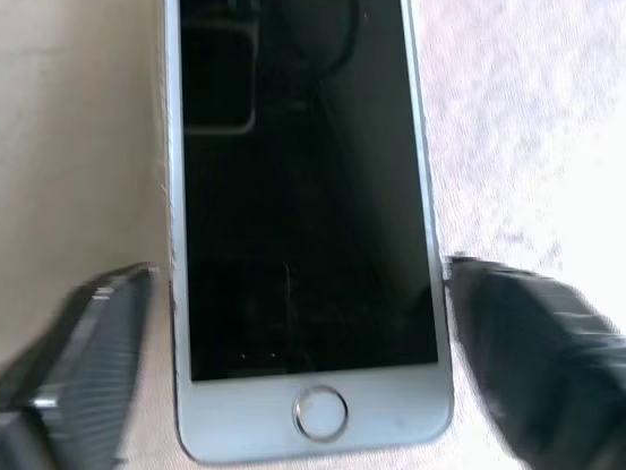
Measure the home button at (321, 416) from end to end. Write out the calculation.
Actual span ≈ 1.0 cm
Edges: (321, 386), (321, 441)
Span in the image = 441 − 386 = 55 px
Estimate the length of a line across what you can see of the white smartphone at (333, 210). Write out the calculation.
Actual span ≈ 5.5 cm
Edges: (170, 218), (431, 206)
Span in the image = √((431 − 170)² + (218 − 206)²) = 261 px
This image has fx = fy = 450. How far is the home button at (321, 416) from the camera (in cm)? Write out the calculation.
Distance from the camera = focal length × actual span / span in the image = 450 × 1.0 / 55 = 8.2 cm
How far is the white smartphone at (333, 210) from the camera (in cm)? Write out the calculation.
Distance from the camera = focal length × actual span / span in the image = 450 × 5.5 / 261 = 9.5 cm
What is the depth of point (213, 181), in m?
0.089
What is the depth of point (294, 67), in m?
0.093
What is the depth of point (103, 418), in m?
0.070
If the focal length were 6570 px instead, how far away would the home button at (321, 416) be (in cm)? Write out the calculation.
Distance from the camera = focal length × actual span / span in the image = 6570 × 1.0 / 55 = 119.5 cm
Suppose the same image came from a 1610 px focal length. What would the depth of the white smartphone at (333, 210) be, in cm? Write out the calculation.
Distance from the camera = focal length × actual span / span in the image = 1610 × 5.5 / 261 = 33.9 cm
